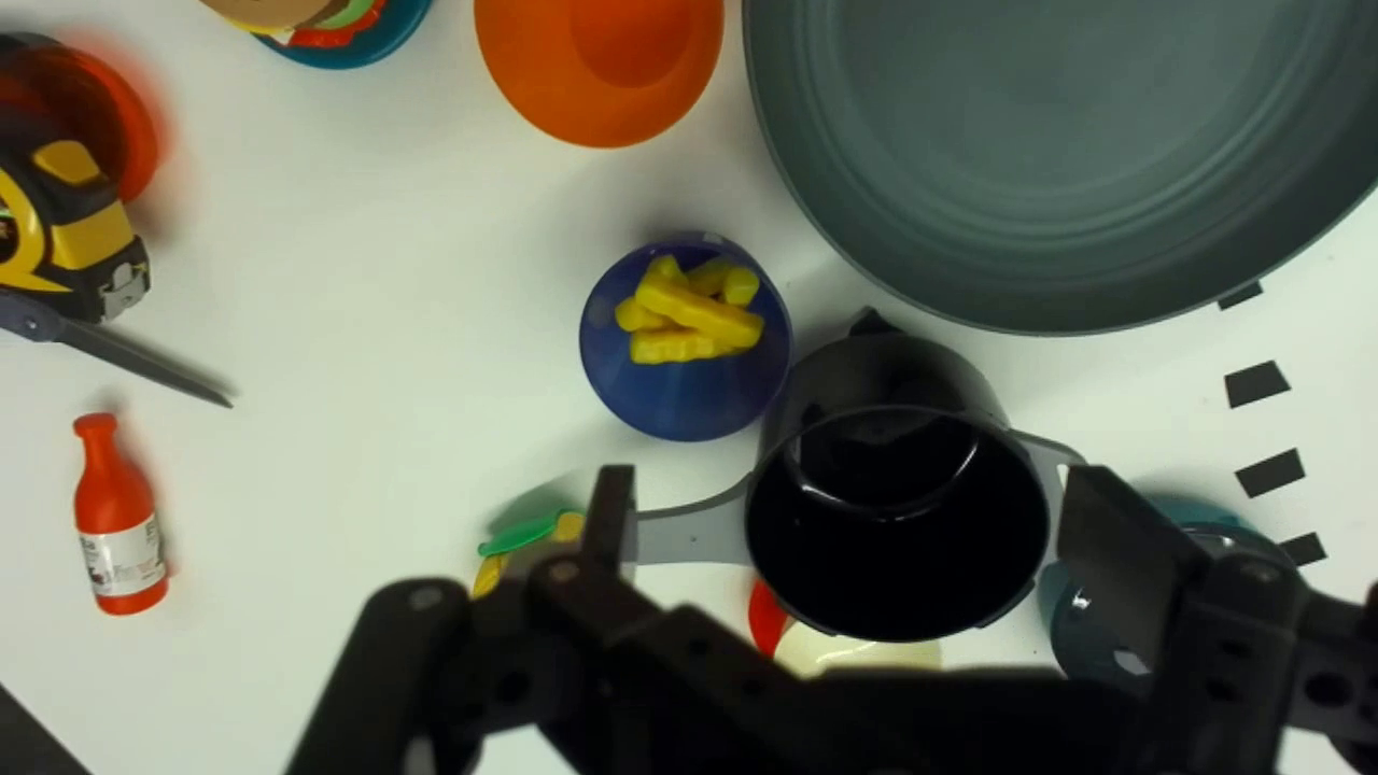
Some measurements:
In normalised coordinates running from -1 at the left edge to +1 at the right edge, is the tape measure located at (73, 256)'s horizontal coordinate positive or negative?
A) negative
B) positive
A

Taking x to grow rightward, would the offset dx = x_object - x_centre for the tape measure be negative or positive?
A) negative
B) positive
A

